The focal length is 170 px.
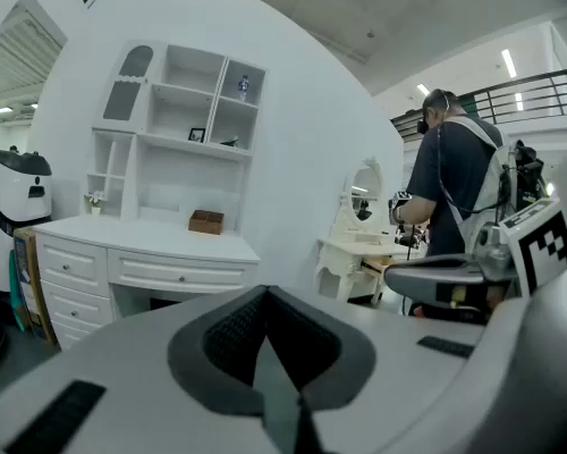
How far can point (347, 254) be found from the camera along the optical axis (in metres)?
1.235

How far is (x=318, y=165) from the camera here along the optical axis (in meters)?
1.413

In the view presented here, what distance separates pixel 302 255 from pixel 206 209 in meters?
0.884

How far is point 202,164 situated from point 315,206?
978 millimetres

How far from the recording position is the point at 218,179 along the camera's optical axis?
112.9 centimetres

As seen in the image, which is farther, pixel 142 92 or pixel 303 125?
pixel 303 125

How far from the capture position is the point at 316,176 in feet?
4.686

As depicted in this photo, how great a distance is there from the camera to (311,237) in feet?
4.975

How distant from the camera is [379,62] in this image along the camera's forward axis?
331.7 cm

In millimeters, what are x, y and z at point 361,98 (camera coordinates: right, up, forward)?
(894, 1369, 1504)

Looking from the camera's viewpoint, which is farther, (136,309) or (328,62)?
(328,62)

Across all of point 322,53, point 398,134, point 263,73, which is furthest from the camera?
point 398,134

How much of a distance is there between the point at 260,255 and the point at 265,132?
3.186ft

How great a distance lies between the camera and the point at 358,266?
1.228 metres

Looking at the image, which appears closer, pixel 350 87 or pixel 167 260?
pixel 167 260

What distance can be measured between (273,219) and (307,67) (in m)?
1.455

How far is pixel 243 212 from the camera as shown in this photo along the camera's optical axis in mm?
1034

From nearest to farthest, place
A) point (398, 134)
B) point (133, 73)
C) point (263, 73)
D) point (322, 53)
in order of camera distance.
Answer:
point (133, 73), point (263, 73), point (322, 53), point (398, 134)

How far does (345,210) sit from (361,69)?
5.433 m

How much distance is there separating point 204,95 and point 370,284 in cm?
188.1

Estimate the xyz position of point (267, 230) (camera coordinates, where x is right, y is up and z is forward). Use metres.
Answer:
(-0.127, -0.032, 1.333)

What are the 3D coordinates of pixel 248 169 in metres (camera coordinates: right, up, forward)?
(-0.212, 0.356, 1.008)

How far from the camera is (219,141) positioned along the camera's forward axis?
3.470ft
